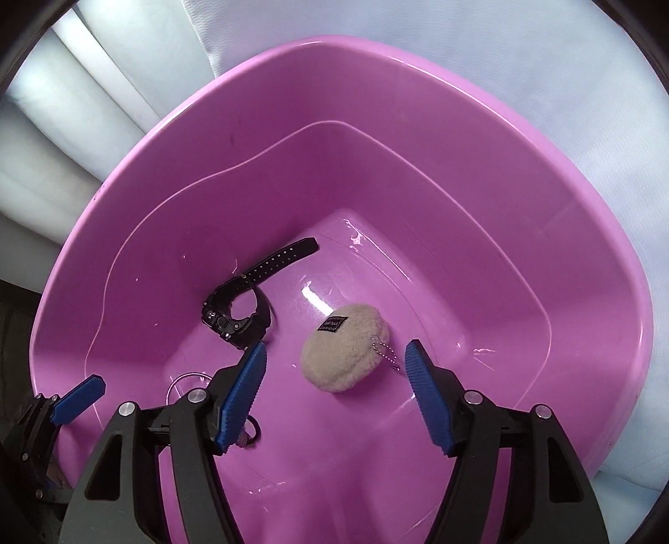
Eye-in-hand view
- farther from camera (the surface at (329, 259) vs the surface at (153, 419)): The surface at (329, 259)
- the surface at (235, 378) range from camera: 9cm
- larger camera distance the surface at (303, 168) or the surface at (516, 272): The surface at (303, 168)
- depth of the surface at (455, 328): 22cm
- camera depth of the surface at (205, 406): 7cm
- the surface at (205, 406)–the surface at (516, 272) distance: 16cm
